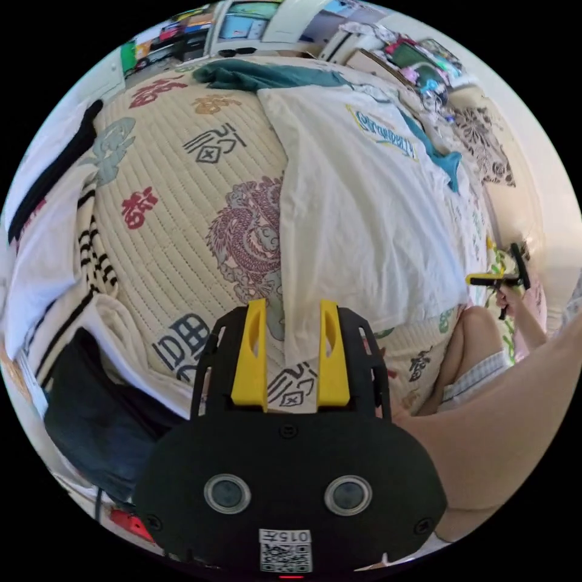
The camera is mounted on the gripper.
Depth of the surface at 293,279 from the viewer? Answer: ~185 millimeters
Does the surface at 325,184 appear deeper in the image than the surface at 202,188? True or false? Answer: true
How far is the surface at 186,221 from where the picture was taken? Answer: ~148 millimeters
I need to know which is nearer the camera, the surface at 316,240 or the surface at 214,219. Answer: the surface at 214,219
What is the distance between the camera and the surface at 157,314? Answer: ~149 millimeters
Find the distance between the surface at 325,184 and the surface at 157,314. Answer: ~258 millimeters
